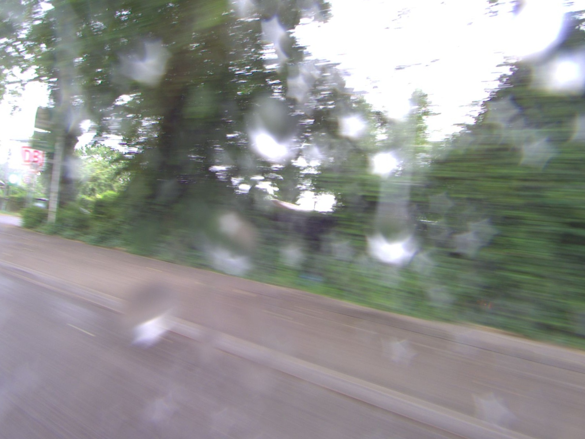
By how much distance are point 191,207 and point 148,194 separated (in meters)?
1.89

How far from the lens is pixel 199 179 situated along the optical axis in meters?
10.6

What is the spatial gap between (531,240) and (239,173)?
8.93 m

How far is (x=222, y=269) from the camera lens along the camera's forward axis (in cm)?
999

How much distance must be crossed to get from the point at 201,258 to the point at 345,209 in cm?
443

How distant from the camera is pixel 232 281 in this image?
8771mm

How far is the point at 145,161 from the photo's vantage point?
12.5 meters

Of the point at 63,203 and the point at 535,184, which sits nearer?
the point at 535,184

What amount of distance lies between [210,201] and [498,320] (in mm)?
7514

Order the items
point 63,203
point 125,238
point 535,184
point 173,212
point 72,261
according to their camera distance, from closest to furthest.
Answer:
1. point 535,184
2. point 72,261
3. point 173,212
4. point 125,238
5. point 63,203

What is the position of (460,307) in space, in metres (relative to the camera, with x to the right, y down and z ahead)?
(3.40, 1.73, 7.50)

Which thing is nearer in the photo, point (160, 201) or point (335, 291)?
point (335, 291)

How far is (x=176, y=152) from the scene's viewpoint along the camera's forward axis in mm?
10582

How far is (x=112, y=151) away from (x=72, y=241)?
369 cm

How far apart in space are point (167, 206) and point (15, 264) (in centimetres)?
478

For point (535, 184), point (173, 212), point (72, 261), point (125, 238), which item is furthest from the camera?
point (125, 238)

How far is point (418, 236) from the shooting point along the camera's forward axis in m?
8.39

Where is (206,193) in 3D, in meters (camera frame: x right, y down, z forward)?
(-2.51, -0.73, 10.40)

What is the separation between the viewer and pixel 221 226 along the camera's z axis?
418 inches

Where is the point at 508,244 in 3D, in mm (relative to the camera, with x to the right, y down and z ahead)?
(4112, 471, 7153)

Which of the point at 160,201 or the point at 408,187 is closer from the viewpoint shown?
the point at 408,187

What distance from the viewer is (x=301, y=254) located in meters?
9.39

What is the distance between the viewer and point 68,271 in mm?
7617
